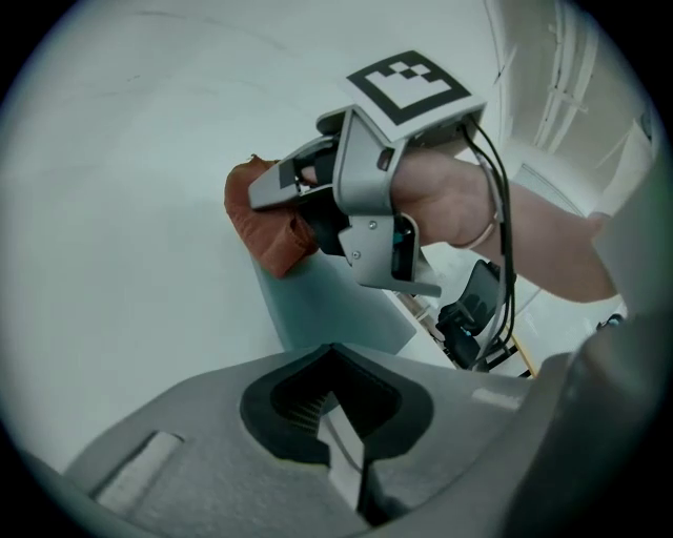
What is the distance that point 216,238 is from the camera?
0.491 ft

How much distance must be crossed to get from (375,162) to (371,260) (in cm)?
6.6

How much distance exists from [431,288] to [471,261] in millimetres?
2143

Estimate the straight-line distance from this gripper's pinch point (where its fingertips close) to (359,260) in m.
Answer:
0.06

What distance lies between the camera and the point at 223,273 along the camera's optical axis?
127mm

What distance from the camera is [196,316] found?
0.09 meters

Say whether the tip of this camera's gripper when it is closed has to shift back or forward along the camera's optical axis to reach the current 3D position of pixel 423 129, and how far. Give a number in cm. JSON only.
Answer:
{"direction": "back", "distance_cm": 4.2}

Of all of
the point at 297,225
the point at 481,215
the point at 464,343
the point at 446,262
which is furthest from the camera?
the point at 446,262

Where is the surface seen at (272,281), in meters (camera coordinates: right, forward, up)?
(-0.058, 0.141, -0.013)

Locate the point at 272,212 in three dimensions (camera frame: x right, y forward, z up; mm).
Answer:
(-58, 136, 50)

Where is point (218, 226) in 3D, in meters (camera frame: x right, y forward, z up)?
(-0.142, 0.163, 0.049)

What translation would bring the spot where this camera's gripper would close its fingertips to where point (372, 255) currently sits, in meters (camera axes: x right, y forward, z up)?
(0.019, 0.004, 0.062)

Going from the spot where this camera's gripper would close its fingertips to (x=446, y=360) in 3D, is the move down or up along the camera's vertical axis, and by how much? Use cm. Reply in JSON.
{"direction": "down", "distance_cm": 9.2}

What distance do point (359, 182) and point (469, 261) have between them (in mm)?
2192

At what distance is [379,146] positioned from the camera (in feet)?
0.26

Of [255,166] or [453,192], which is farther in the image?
[255,166]

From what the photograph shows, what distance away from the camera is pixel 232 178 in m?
0.14

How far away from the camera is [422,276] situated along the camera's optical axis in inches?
4.81

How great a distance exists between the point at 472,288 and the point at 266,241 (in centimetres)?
158.9

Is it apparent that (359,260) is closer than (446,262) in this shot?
Yes

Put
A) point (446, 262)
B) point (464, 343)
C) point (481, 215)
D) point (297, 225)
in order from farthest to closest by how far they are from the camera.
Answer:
1. point (446, 262)
2. point (464, 343)
3. point (297, 225)
4. point (481, 215)

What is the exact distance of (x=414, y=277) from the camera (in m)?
0.12

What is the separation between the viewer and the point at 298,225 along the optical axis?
0.14 meters

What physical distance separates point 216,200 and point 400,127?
0.25m

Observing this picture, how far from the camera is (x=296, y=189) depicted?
11.5cm

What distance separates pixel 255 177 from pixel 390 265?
156mm
